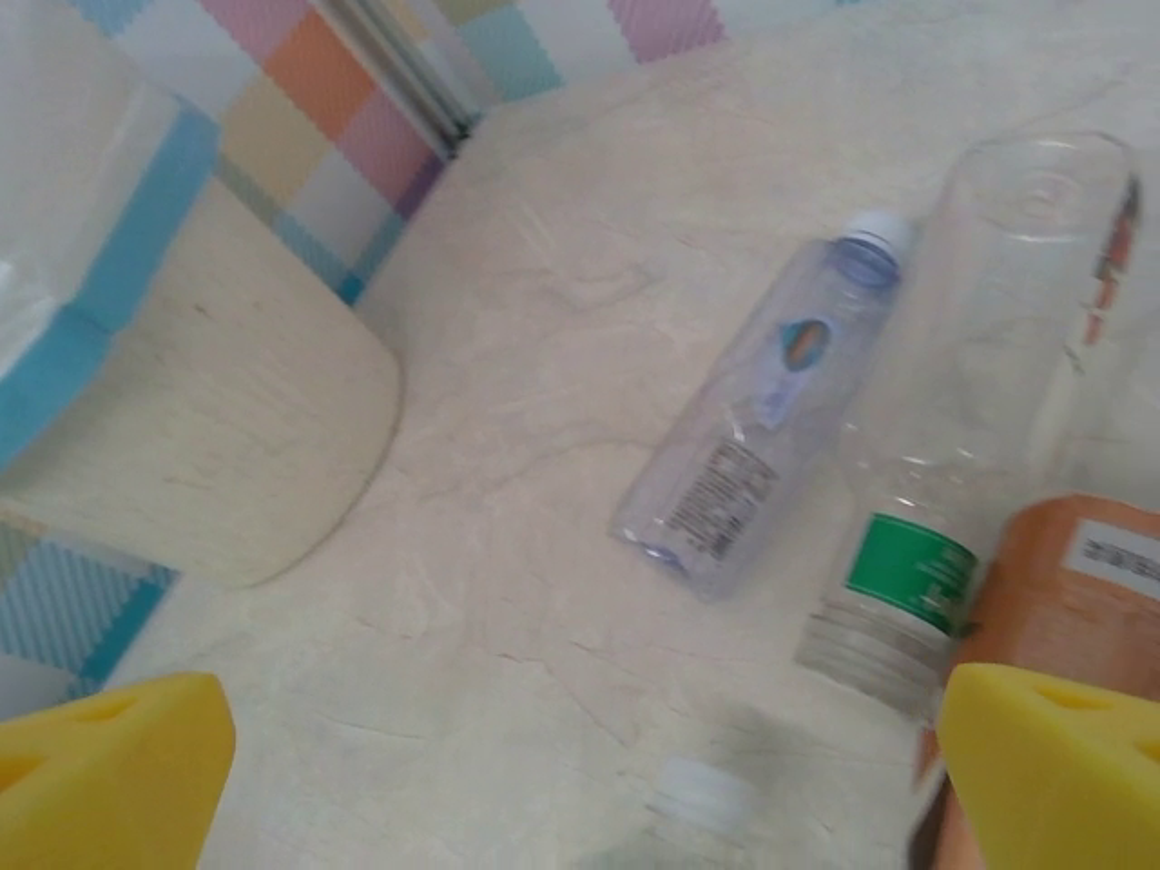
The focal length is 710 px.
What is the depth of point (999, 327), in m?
0.23
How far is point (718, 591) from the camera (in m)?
0.30
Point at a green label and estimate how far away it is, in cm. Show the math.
Position in the image: (908, 566)
Endpoints: (898, 606), (929, 530)
Size in pixels = √((929 - 898)² + (606 - 530)²) = 82 px
True size ≈ 2.6 cm
Distance from the camera = focal length · true size / size in pixels = 710 · 2.6 / 82 = 22.5 cm
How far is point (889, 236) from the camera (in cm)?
29.9
